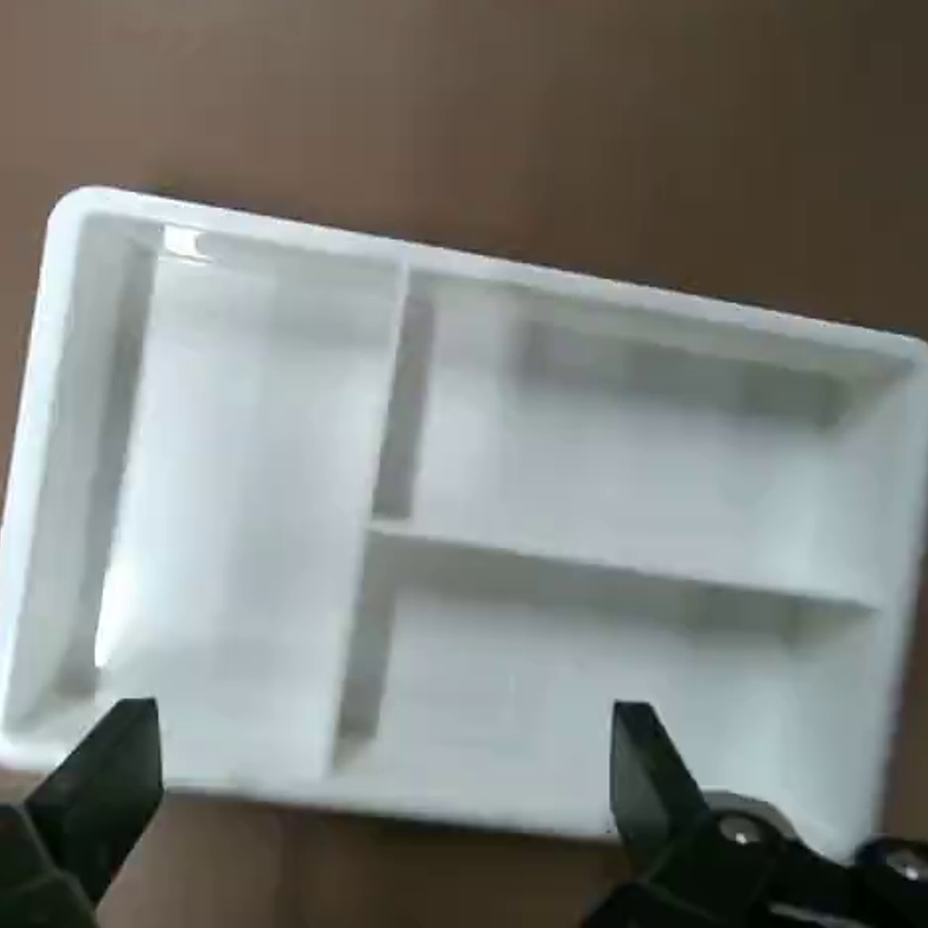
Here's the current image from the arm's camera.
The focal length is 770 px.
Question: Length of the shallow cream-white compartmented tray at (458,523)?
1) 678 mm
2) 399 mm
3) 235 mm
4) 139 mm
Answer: 3)

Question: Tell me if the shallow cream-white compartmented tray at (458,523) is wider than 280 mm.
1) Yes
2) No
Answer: 2)

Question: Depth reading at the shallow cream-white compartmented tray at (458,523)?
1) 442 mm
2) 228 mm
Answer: 2)

